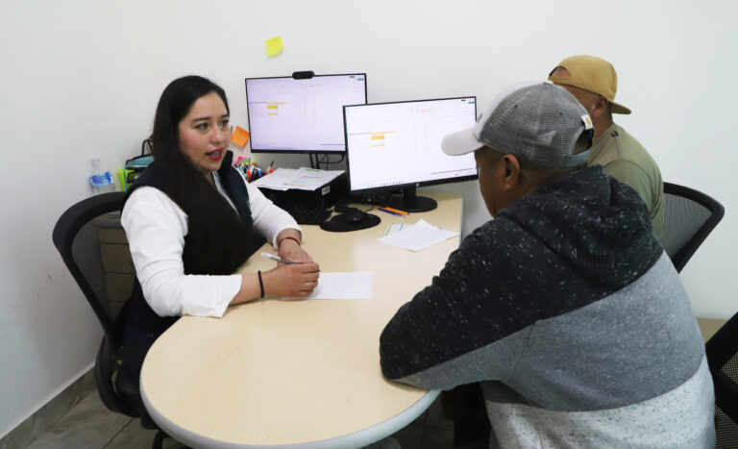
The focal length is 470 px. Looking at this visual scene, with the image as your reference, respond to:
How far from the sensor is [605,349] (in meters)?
0.73

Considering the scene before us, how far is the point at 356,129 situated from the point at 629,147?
3.23ft

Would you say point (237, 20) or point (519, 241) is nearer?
point (519, 241)

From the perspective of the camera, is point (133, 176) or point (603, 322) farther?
point (133, 176)

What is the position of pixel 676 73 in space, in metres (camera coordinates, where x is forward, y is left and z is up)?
(1.93, -1.26, 0.62)

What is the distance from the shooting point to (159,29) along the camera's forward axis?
243 cm

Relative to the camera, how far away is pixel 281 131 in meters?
2.28

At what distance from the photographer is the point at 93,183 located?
2150mm

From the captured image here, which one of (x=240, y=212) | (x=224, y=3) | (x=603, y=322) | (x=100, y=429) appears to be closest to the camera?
(x=603, y=322)

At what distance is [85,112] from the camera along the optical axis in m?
2.11

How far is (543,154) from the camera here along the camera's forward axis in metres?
0.81

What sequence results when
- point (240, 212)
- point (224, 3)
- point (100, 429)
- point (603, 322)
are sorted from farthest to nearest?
point (224, 3) > point (100, 429) > point (240, 212) > point (603, 322)

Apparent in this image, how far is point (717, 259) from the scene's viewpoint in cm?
208

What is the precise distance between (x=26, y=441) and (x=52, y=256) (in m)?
0.74

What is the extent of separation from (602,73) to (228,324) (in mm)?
1511

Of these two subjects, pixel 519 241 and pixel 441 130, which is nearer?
pixel 519 241

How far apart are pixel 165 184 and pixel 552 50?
1.65 m

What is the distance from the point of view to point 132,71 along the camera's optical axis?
238 centimetres

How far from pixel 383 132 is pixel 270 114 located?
66 cm

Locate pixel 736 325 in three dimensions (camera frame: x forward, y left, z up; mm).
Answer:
(1061, -828, -227)

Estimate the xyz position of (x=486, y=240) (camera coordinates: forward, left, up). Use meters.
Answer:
(0.74, -0.19, -0.03)

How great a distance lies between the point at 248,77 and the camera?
242 centimetres

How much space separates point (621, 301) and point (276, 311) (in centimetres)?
80
